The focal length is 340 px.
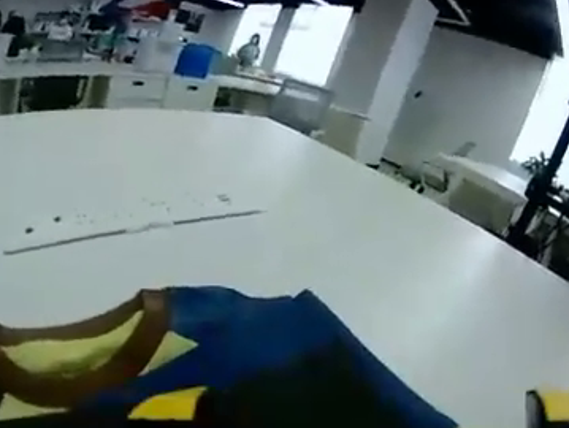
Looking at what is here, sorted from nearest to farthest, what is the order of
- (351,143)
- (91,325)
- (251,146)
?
(91,325) < (251,146) < (351,143)

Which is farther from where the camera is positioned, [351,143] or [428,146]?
[428,146]

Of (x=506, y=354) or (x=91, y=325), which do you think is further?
(x=506, y=354)

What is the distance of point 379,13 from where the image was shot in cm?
388.3

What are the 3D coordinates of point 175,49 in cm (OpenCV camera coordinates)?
(-82.6, -114.8, 207.7)

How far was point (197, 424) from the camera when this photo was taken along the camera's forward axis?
0.282 feet

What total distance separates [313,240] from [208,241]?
0.118 meters

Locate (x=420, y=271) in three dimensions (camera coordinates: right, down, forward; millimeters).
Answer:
(157, 66, 361)

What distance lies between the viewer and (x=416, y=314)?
27.8 cm

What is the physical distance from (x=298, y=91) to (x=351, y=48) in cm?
223.6

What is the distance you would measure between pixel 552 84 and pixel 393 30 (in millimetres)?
2403

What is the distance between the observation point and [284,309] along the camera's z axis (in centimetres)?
24.1

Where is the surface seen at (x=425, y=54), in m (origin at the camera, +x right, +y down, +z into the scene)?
(2.140, -2.716, 4.735)

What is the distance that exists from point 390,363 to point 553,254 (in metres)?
2.131

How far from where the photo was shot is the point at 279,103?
2623 millimetres

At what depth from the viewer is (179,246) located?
0.967ft

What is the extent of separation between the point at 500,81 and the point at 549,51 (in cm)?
97.4

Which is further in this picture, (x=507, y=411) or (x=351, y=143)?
(x=351, y=143)

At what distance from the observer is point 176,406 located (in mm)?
93

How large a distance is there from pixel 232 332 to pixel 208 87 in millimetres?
2338

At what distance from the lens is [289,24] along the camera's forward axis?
19.761ft

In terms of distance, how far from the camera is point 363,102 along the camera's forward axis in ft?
13.556

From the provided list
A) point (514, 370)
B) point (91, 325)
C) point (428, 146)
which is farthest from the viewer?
point (428, 146)
